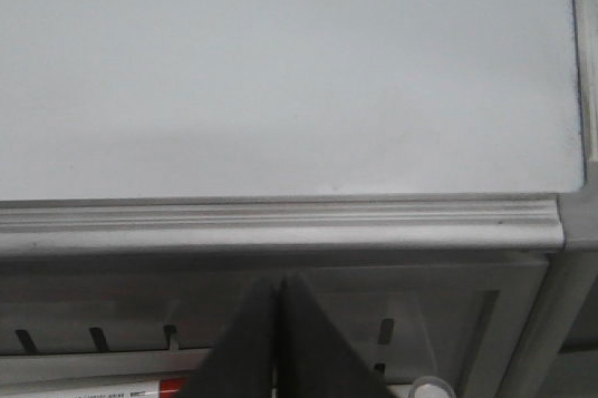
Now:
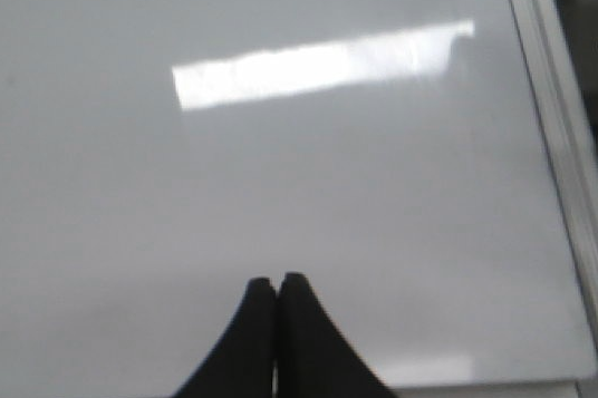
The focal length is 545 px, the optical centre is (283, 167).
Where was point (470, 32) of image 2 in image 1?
out of view
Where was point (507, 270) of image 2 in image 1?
[500, 75]
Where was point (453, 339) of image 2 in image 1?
[431, 149]
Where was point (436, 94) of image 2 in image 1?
out of view
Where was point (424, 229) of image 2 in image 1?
[412, 25]
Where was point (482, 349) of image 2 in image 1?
[461, 160]
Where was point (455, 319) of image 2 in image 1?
[436, 127]
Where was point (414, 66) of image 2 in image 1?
out of view
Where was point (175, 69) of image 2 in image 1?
out of view
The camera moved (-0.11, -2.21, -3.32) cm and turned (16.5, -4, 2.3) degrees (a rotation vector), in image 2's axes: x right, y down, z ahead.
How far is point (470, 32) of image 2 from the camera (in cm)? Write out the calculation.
Match in image 1: out of view, so can't triangulate
Depth by eye ≈ 26.8 cm
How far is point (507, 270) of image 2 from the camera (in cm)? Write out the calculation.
Match in image 1: (500, 75)
Lens distortion: small
Without the rotation = (500, 75) rotated by (-16.5, 4, -2.3) degrees = (543, 223)
Parallax in y = 223 - 270 = -47 px
Pixels from centre = 223 - 167 = 56 px
Depth = (focal length · move down - pixels from centre · move ahead) / parallax = (545 · (-2.21) - 56 · (-3.32)) / (-47) = (-1204.45 - (-185.92)) / (-47) = -1018.53 / (-47) = 21.7 cm
